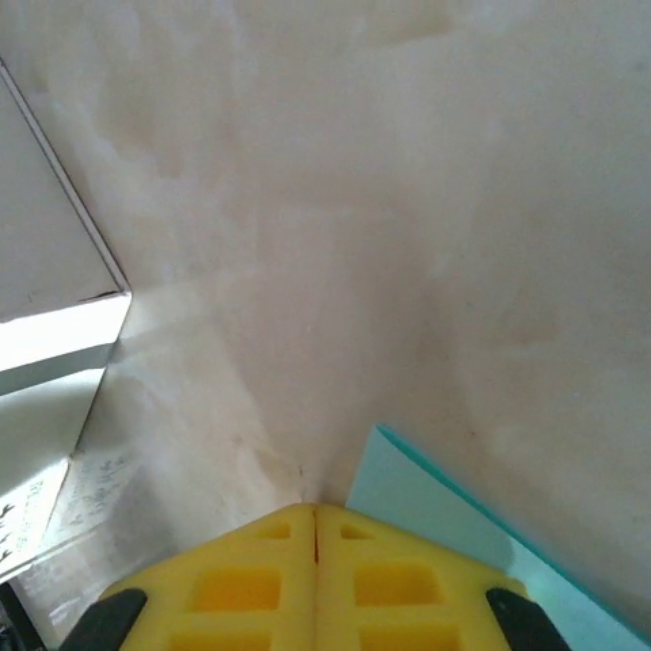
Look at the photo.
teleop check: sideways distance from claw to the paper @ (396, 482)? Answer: Maybe 0.5 inches right.
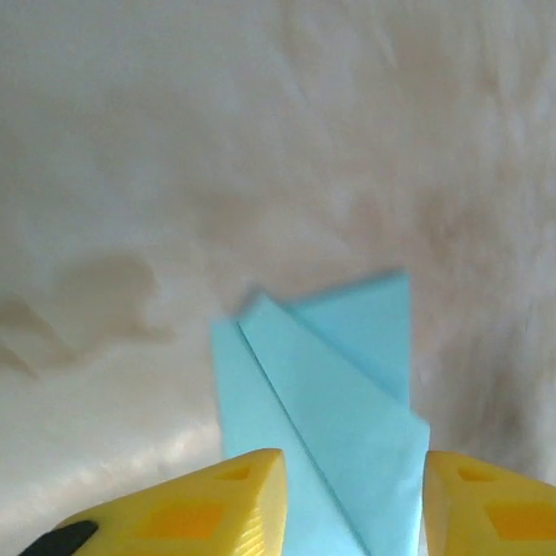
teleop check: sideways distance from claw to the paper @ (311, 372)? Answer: Maybe 0.6 inches left.
